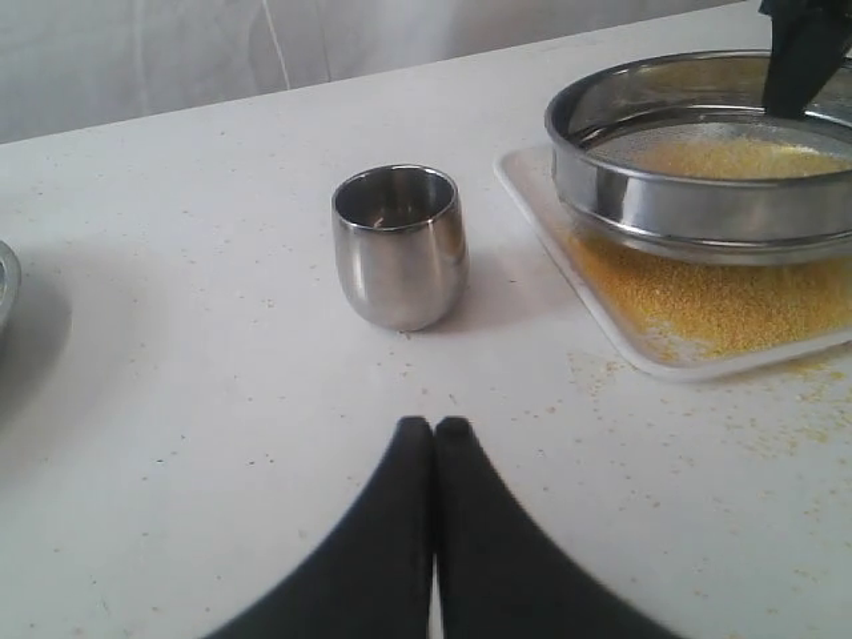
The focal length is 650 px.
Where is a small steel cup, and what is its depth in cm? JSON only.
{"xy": [401, 246], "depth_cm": 32.2}
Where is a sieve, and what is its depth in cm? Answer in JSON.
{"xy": [690, 103], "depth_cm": 47.1}
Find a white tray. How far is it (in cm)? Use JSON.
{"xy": [522, 169], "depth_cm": 51.0}
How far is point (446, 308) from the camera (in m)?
0.36
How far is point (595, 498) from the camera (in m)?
0.27
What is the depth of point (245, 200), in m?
0.52
